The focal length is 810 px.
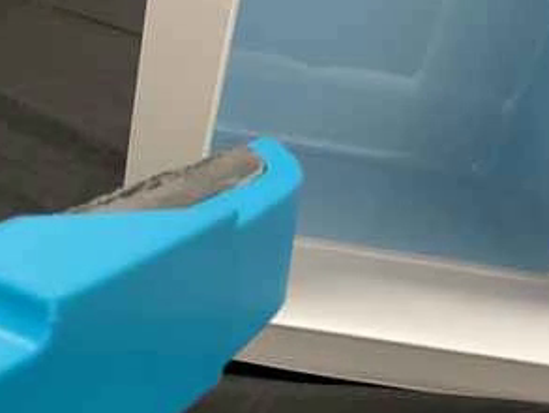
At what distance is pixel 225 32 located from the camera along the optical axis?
307mm

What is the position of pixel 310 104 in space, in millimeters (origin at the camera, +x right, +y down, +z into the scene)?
(21, -63, 526)

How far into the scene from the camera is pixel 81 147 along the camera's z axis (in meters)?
0.56

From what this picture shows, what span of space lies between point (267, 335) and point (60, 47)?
42.9cm

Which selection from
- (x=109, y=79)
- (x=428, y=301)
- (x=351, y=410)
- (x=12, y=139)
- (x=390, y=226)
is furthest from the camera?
(x=109, y=79)

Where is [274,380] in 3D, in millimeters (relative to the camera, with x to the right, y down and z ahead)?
(0, 82, 383)

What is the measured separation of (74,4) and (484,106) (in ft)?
1.50

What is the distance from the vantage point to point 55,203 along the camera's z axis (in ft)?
1.60

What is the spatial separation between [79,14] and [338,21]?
38.4 centimetres

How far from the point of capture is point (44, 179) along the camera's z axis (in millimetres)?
511

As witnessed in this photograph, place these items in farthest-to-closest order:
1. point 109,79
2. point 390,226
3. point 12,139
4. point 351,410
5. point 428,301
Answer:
point 109,79
point 12,139
point 390,226
point 428,301
point 351,410

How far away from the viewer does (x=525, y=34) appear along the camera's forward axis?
50.8 centimetres

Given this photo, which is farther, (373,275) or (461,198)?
(461,198)

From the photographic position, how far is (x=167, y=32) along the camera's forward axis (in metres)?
0.30

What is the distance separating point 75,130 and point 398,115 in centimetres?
22.1

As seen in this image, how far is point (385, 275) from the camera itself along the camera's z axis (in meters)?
0.43

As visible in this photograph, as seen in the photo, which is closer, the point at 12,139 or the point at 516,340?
the point at 516,340

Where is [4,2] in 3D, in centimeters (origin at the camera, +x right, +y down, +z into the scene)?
(-25.9, -19.4, 78.8)

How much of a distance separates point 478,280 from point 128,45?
42.5 cm

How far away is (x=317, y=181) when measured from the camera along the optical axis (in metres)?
0.51

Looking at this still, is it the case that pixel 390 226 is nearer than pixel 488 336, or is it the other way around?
pixel 488 336

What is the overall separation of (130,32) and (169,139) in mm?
475

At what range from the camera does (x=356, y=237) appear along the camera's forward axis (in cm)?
45.8
